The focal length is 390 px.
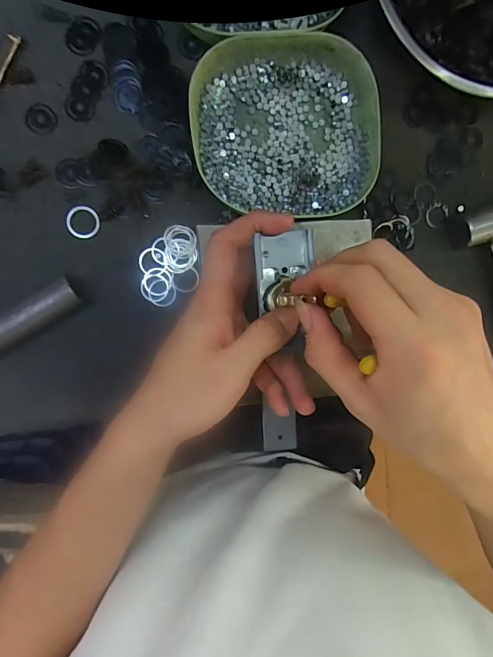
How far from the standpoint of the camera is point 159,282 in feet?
1.090

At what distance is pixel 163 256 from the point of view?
1.082 feet

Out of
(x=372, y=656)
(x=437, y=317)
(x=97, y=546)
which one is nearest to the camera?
(x=437, y=317)

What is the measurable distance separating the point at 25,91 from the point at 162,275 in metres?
0.174

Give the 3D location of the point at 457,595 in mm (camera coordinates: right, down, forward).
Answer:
(161, 204, 300)

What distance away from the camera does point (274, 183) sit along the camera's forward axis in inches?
13.08

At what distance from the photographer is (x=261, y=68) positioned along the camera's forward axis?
323 millimetres

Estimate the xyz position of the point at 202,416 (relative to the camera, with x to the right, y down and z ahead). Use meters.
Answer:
(-0.027, 0.054, 0.240)

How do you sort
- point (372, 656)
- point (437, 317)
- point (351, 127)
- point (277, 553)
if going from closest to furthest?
point (437, 317), point (372, 656), point (277, 553), point (351, 127)

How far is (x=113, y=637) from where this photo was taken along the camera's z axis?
0.849 ft

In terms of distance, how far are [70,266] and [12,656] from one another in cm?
27.9

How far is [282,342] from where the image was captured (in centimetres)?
25.4

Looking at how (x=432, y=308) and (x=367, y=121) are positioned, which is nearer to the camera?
(x=432, y=308)

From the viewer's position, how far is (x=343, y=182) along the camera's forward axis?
0.339 meters

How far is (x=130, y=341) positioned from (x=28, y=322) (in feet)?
0.257

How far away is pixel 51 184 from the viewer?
0.314 meters

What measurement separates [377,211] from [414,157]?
60 millimetres

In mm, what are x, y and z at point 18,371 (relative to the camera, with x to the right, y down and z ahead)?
(-187, 35, 323)

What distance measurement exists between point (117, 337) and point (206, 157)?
166 mm

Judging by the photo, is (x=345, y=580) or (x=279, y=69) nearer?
(x=345, y=580)

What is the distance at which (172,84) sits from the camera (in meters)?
0.319

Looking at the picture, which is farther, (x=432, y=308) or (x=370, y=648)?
(x=370, y=648)

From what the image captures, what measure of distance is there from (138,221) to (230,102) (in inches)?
4.88
